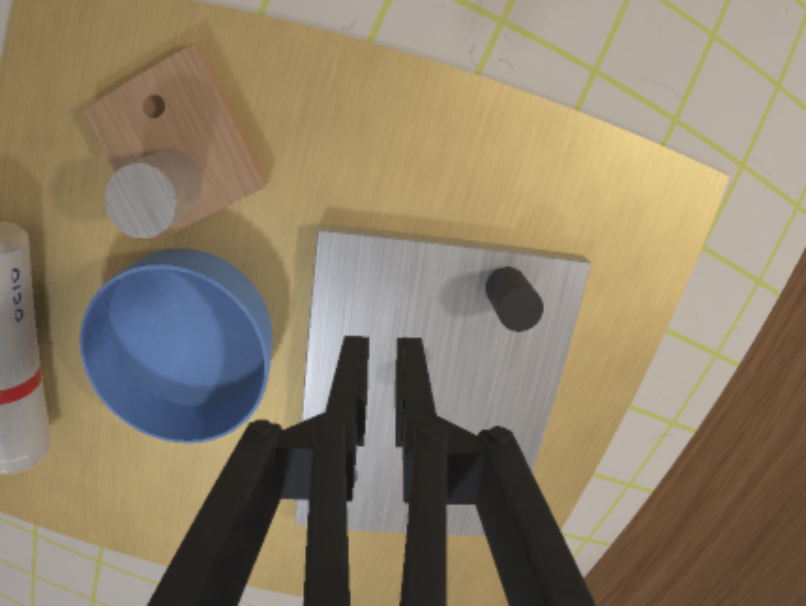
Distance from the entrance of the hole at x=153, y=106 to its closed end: 0.01 m
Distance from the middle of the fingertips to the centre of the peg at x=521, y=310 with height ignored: 0.07 m
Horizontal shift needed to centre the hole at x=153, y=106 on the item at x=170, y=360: 0.12 m
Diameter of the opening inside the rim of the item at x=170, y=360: 0.09 m
